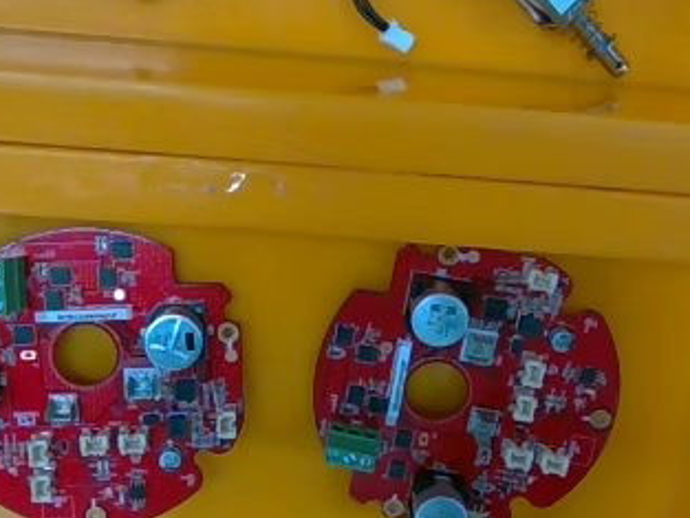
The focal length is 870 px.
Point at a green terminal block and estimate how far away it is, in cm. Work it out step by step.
Pixel: (353, 450)
Edges: (327, 444), (379, 453)
Size in pixels = sqrt((379 - 327)**2 + (453 - 444)**2) = 53 px
Physical size ~ 1.6 cm
Distance from the camera = focal length * physical size / size in pixels = 870 * 1.6 / 53 = 26.3 cm
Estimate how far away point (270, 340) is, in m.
0.265
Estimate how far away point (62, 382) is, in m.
0.257
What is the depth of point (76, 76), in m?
0.176
